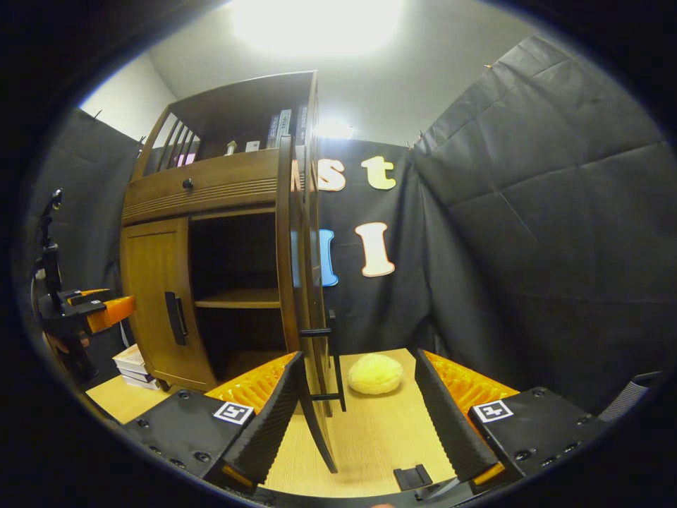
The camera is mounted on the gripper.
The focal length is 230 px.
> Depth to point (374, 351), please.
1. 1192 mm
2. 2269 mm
1
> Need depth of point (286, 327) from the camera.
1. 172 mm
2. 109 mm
1
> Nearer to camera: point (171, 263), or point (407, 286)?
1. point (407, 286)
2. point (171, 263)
2
